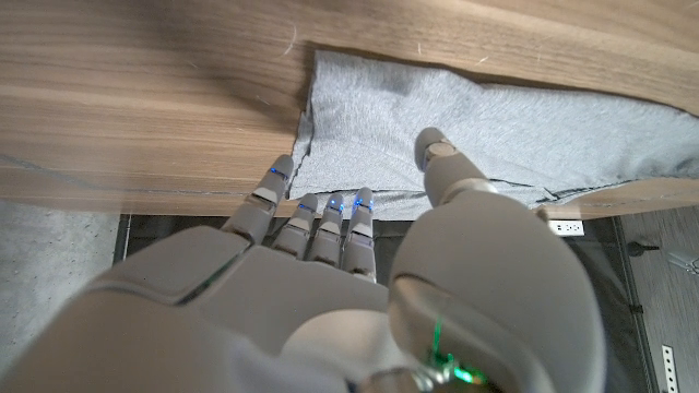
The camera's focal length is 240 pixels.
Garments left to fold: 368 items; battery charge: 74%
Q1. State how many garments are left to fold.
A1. There are 368 items left to fold.

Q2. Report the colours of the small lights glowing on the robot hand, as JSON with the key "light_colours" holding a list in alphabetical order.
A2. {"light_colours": ["blue", "green"]}

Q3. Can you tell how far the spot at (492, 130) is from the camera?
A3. 20.2 centimetres.

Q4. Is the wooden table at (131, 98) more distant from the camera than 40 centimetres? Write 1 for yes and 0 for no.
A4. 0

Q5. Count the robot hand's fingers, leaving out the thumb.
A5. There are four fingers besides the thumb.

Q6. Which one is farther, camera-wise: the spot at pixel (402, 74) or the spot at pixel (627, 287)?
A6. The spot at pixel (627, 287).

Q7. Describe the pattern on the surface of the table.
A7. Streaky brown wood grain

